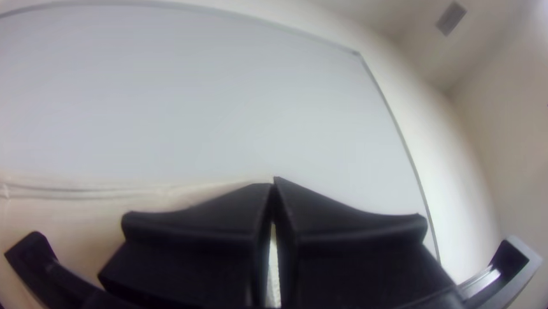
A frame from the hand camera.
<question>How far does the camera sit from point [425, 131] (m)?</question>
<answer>0.473 m</answer>
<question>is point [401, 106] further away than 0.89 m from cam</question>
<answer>no</answer>
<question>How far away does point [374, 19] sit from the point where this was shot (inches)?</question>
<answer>28.7 in</answer>
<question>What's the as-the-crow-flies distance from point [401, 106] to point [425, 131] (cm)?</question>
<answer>10.1 cm</answer>
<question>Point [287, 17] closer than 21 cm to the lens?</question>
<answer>no</answer>
